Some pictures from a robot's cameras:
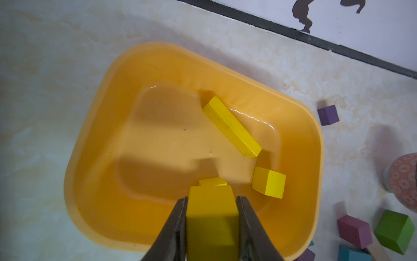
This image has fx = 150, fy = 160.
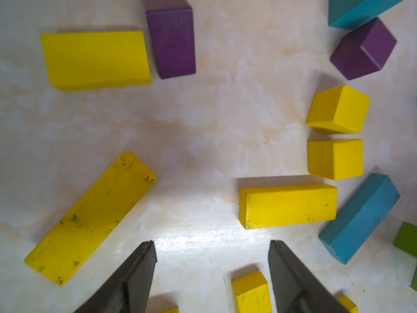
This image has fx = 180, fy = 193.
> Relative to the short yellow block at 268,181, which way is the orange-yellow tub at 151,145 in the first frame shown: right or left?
left
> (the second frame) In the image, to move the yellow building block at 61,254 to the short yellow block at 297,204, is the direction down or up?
up
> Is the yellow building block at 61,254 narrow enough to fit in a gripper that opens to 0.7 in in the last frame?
no
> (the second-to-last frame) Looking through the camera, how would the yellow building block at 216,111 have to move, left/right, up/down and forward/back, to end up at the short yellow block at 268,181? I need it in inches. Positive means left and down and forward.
[-2.7, 3.3, 0.4]
